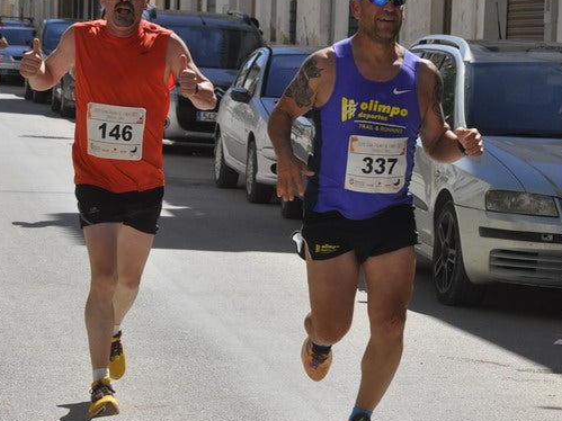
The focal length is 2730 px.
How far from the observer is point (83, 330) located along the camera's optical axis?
48.1 feet

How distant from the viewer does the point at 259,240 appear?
877 inches

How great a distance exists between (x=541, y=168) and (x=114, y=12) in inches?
236

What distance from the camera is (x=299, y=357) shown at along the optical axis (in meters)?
13.8

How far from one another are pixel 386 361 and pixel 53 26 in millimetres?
46004

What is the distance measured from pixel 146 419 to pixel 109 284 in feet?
1.92

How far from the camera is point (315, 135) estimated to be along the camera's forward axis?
1051cm

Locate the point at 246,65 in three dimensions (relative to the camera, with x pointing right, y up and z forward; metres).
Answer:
(-0.39, 1.60, 30.16)

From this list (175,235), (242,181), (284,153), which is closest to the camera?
(284,153)

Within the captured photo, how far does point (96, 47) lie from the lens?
37.2ft

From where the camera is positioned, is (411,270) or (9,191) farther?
(9,191)

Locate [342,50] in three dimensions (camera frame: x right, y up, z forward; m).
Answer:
(0.24, 0.61, 10.39)

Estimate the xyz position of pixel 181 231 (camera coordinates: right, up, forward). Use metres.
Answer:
(-0.83, -0.18, 22.95)

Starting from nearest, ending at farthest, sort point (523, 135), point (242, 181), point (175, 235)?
point (523, 135) < point (175, 235) < point (242, 181)

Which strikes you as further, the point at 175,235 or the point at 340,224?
the point at 175,235

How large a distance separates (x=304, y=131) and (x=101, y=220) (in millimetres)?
12020

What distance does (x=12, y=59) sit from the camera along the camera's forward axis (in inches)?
2736

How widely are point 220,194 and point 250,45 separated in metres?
10.4

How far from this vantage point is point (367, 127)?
1028 cm

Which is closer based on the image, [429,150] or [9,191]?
[429,150]

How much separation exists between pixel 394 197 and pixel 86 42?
1.66m

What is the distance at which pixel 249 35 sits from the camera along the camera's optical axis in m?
39.2

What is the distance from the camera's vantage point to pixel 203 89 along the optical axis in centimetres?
1132
